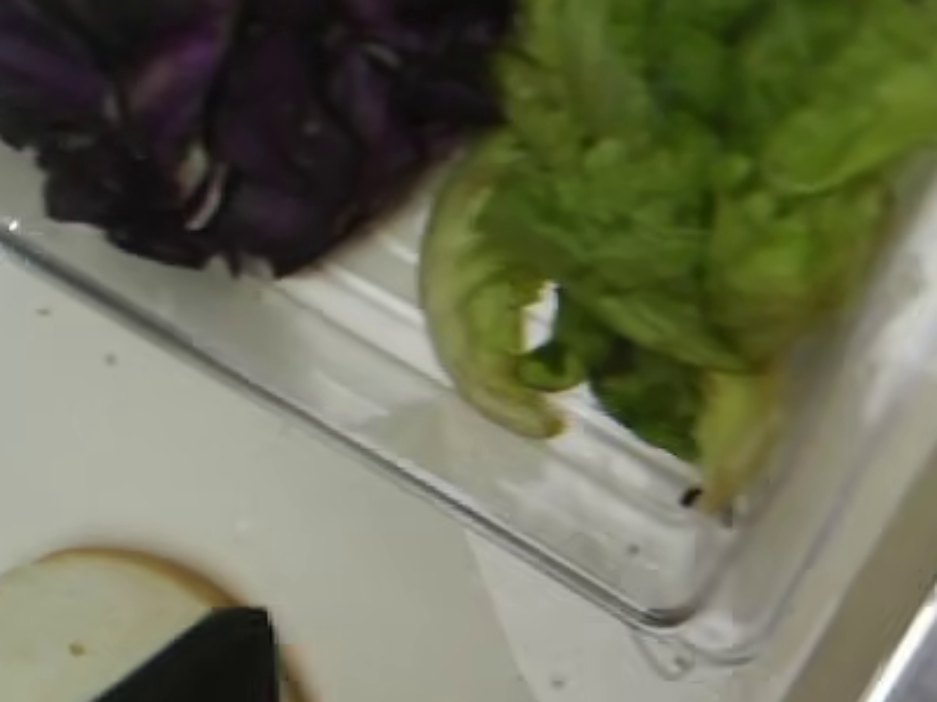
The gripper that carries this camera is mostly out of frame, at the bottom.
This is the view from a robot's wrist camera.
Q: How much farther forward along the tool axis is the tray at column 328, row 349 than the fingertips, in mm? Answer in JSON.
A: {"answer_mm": 129}
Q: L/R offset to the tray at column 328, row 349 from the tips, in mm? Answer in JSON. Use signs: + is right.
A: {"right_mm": -62}
